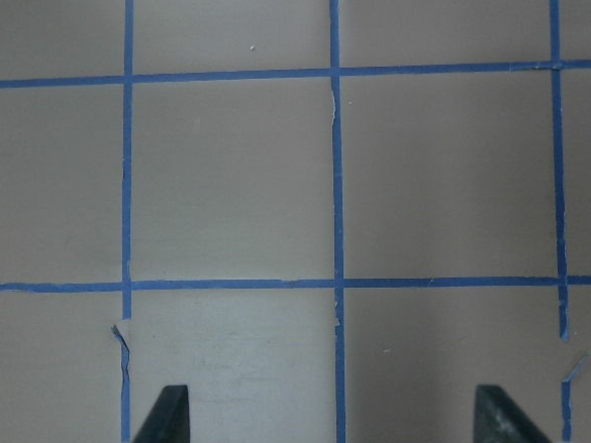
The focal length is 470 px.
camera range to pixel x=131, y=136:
539 mm
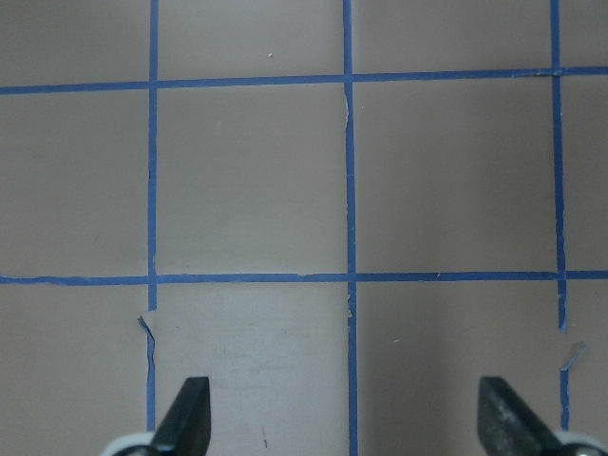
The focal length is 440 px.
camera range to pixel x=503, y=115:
518 mm
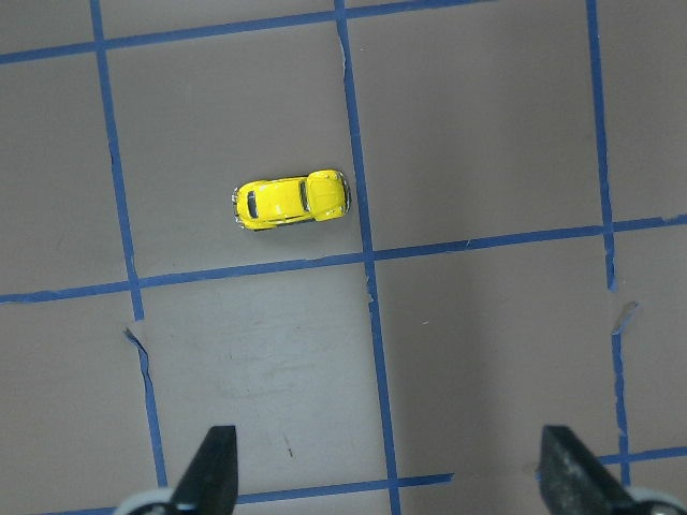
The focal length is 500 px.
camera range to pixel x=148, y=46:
490 mm
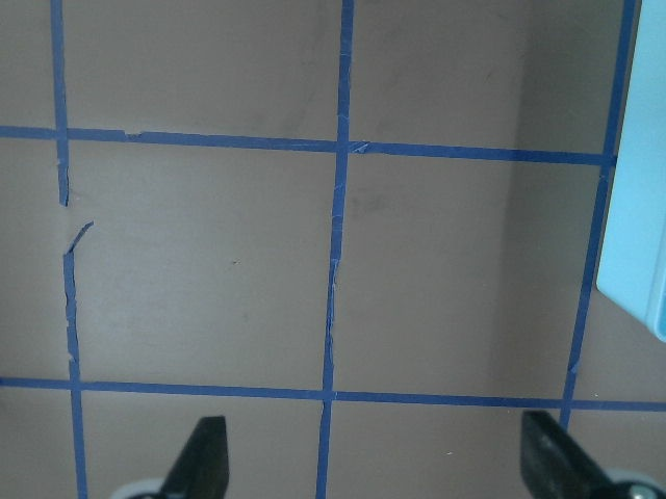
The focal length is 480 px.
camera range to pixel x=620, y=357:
472 mm
